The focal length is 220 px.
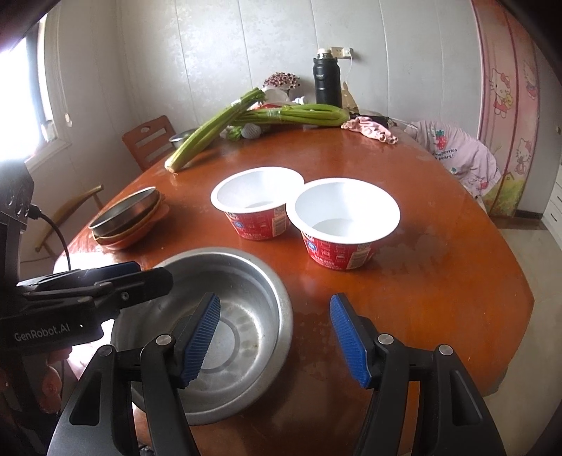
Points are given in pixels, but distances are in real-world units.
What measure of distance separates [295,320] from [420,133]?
1.205m

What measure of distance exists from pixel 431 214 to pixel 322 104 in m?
0.560

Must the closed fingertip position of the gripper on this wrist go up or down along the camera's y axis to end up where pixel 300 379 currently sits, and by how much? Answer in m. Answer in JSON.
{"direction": "down", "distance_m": 0.065}

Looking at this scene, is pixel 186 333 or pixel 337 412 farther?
pixel 337 412

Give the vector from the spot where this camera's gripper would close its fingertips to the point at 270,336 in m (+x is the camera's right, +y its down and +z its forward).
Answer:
(-0.006, 0.036, 0.023)

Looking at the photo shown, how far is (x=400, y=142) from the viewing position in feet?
1.616

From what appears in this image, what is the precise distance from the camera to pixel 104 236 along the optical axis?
245mm

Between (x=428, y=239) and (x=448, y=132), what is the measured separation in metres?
1.147

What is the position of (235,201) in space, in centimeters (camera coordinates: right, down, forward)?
(-5.5, -5.3, 28.6)

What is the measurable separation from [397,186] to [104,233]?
0.468m

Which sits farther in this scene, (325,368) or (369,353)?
(325,368)

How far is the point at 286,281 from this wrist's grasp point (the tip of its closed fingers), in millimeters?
78

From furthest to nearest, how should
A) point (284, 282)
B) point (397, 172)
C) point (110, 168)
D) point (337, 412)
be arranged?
point (110, 168) > point (397, 172) > point (284, 282) > point (337, 412)

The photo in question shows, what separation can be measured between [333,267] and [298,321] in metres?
0.064

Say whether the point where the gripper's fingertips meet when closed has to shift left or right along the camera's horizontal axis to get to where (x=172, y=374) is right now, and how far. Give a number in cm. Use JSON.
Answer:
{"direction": "left", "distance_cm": 3.8}

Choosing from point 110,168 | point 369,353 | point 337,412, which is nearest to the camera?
point 369,353

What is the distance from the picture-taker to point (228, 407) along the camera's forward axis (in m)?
0.087

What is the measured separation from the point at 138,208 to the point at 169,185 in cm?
20.6

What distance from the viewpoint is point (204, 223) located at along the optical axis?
300 millimetres

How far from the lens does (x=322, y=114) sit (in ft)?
1.979

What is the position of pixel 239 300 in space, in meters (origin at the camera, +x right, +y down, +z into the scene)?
(-0.033, 0.053, 0.185)

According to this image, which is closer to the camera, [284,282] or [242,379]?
[242,379]

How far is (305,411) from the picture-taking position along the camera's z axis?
0.115 metres

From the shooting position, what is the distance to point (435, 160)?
0.392m

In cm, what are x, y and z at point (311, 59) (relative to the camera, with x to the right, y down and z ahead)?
(18.8, -99.3, 86.9)

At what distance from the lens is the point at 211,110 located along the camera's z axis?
44.87 inches

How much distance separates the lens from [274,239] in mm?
254
